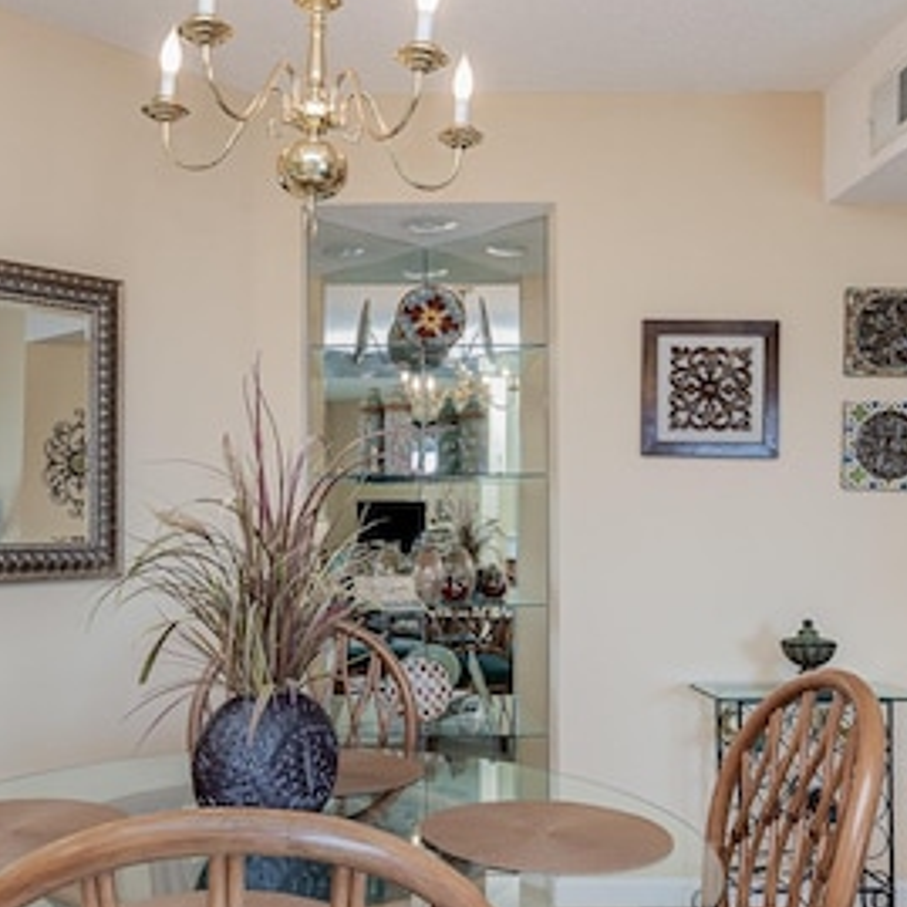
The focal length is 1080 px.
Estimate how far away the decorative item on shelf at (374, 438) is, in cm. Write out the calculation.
Edges: (374, 389), (373, 476)
Physical size ≈ 29.7 cm
Size in pixels = √((374 − 373)² + (476 − 389)²) = 87 px
Distance from the camera = focal length × physical size / size in pixels = 1080 × 29.7 / 87 = 368.7 cm
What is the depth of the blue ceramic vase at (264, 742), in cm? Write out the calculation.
Edges: (191, 751), (338, 751)
Physical size ≈ 22.6 cm
Size in pixels = 338 − 191 = 147 px
Distance from the camera = focal length × physical size / size in pixels = 1080 × 22.6 / 147 = 166.0 cm
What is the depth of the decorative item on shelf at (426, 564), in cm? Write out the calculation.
Edges: (431, 534), (426, 606)
Physical size ≈ 23.5 cm
Size in pixels = √((431 − 426)² + (606 − 534)²) = 72 px
Distance from the camera = focal length × physical size / size in pixels = 1080 × 23.5 / 72 = 352.5 cm
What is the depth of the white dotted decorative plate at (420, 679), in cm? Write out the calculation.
Edges: (380, 694), (462, 694)
Physical size ≈ 22.9 cm
Size in pixels = 462 − 380 = 82 px
Distance from the camera = focal length × physical size / size in pixels = 1080 × 22.9 / 82 = 301.6 cm
